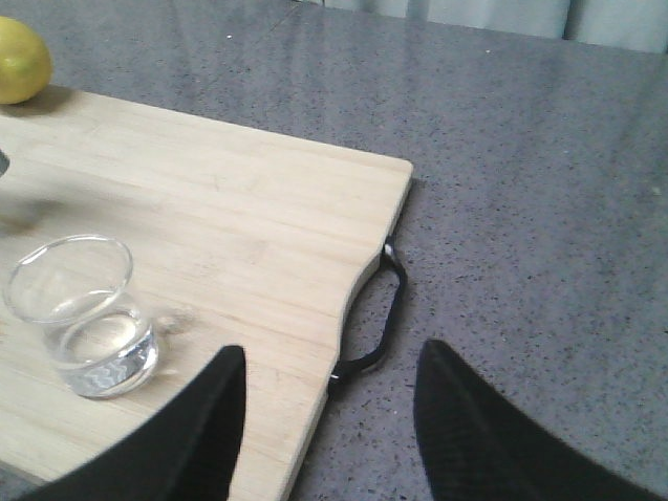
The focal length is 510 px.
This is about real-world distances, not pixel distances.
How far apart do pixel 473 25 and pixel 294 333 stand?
1.662 ft

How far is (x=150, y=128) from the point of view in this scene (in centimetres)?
40.0

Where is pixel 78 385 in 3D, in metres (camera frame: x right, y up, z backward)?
(-0.115, -0.060, -0.234)

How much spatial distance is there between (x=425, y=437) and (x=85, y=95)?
429 millimetres

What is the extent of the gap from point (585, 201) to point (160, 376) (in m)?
0.305

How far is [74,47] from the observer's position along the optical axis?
1.782 ft

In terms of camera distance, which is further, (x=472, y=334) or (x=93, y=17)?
(x=93, y=17)

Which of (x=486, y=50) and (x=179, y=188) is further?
(x=486, y=50)

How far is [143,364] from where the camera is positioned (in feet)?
0.799

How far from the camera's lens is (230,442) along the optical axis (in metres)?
0.098

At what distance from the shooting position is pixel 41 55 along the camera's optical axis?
0.398 metres

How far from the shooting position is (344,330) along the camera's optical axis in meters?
0.282

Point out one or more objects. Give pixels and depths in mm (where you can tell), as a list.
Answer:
- grey counter (522, 208): 363 mm
- beaker (84, 314)

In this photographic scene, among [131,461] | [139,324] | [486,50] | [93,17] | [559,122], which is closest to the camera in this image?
[131,461]

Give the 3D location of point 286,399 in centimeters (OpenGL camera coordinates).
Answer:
(-2.1, -6.7, -23.2)

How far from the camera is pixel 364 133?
1.418ft

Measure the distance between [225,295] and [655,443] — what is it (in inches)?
8.65

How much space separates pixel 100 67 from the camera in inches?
20.11
